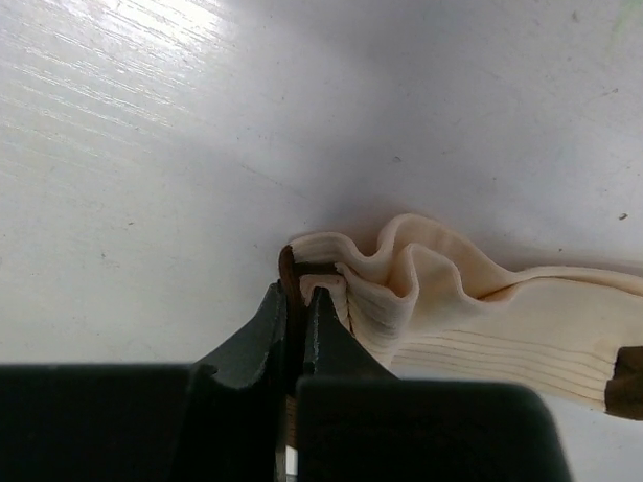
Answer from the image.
the spot at (340,308) z-depth: 153mm
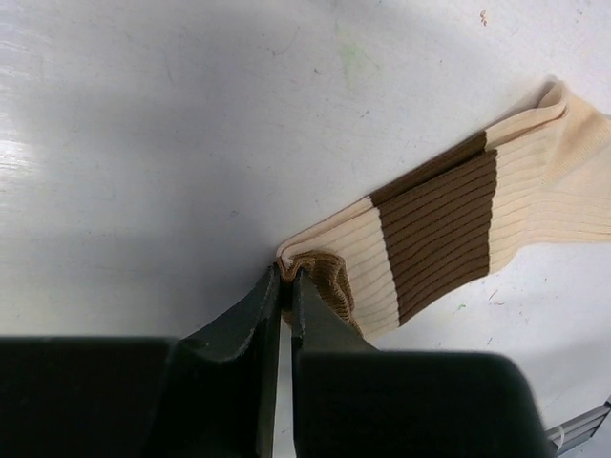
the spot at (531,174) z-depth: 197mm
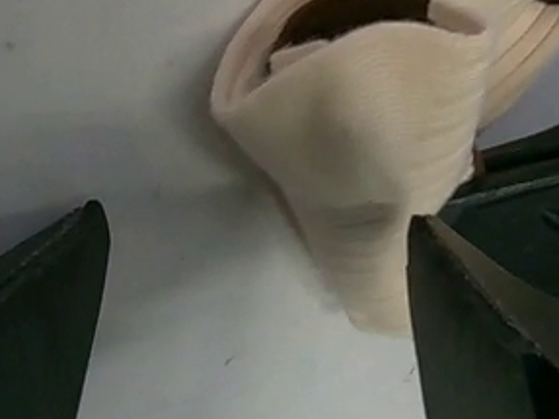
the spot at (265,371) z-depth: 208mm
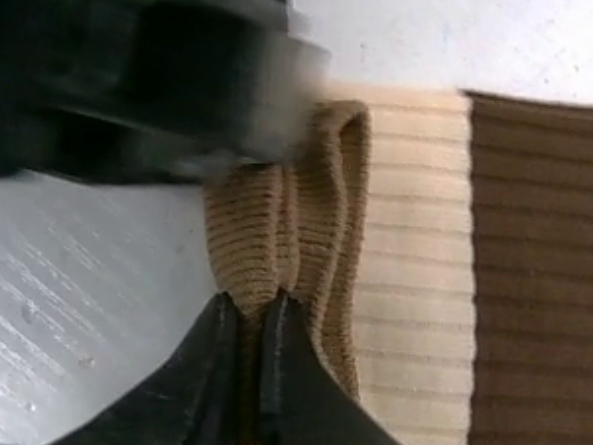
the spot at (440,127) z-depth: 168mm
